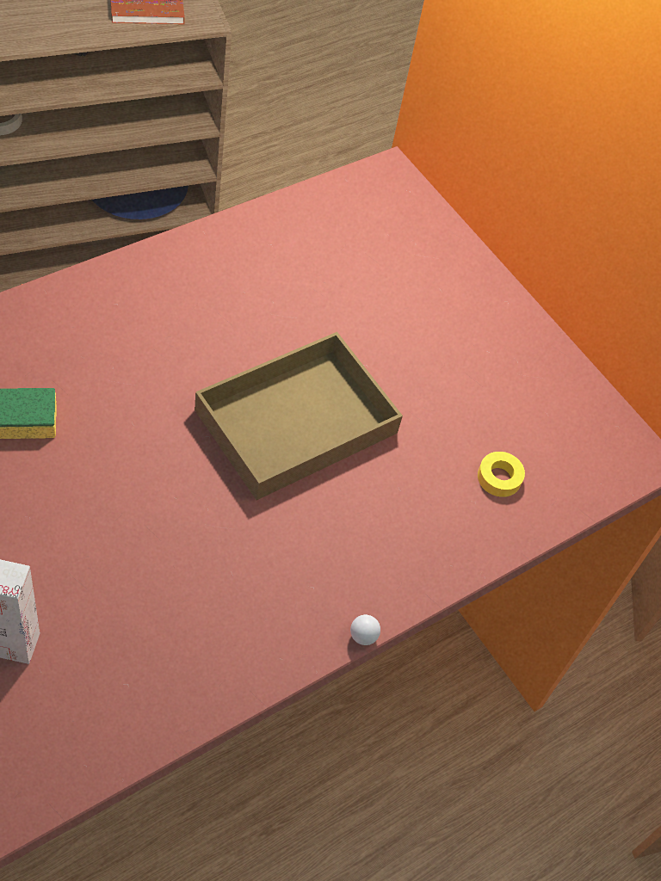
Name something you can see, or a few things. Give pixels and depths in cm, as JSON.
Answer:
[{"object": "tray", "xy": [297, 414], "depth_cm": 169.6}]

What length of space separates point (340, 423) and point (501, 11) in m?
0.600

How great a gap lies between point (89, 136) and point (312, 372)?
1.125 metres

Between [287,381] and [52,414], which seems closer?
[52,414]

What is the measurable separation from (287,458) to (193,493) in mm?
137

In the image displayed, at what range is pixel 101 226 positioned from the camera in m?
2.812

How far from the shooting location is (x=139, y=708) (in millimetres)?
1435

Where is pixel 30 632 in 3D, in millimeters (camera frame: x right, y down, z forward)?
(-343, 220, 1415)

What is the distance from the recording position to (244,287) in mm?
1817

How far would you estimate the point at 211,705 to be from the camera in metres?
1.448

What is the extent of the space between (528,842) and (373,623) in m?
0.991

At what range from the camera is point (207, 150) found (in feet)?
9.150

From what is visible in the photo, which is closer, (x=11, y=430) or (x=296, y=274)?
(x=11, y=430)

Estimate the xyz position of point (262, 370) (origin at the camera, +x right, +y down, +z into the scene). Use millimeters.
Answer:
(-92, -96, 1695)

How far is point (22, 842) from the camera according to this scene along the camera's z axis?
133.3 centimetres

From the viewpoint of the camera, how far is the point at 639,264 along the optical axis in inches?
64.81

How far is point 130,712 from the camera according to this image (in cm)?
143.0

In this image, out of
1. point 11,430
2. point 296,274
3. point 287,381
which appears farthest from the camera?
point 296,274
